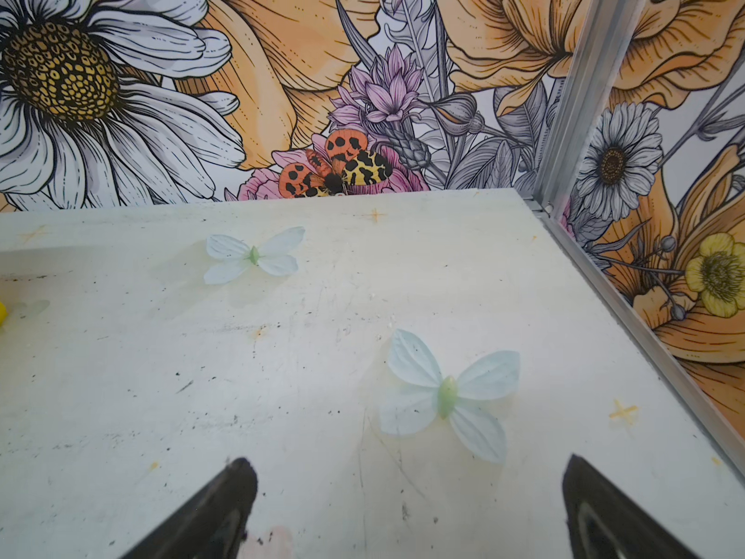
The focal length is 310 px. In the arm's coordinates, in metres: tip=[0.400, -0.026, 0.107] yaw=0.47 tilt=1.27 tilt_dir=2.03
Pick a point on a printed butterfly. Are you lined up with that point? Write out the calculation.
Printed butterfly: at (447, 394)
Going straight down, the gripper lands at: (402, 544)
Gap right in the image ≈ 0.033 m
Gap up in the image ≈ 0.083 m
Image right, in the arm's axes = (cos(yaw), sin(yaw)) = (cos(0.47), sin(0.47)) = (0.892, 0.453)
Image up, in the arm's axes = (-sin(yaw), cos(yaw)) = (-0.453, 0.892)
Move = gap right × image right + gap up × image up = 0.033 × (0.892, 0.453) + 0.083 × (-0.453, 0.892) = (-0.008, 0.089) m
New position = tip + move = (0.400, -0.026) + (-0.008, 0.089) = (0.392, 0.063) m
Length of the move = √((-0.008)² + 0.089²) = 0.089 m
Lined up (within 0.02 m)? 0.089 ≥ 0.02, so no
